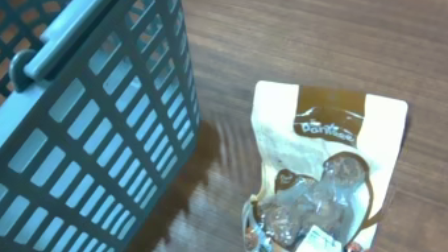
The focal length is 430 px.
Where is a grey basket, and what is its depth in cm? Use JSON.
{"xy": [30, 215], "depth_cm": 26.4}
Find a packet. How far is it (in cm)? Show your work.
Pixel: (330, 131)
Edge pixels: (259, 192), (381, 214)
Size in the image = sqrt((381 - 259)^2 + (214 - 192)^2) = 124 px
Physical size: about 12.2 cm
Depth = focal length * physical size / size in the image = 430 * 12.2 / 124 = 42.3 cm
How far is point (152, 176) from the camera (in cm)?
39.6
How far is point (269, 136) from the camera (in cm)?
42.8
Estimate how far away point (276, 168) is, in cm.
44.6
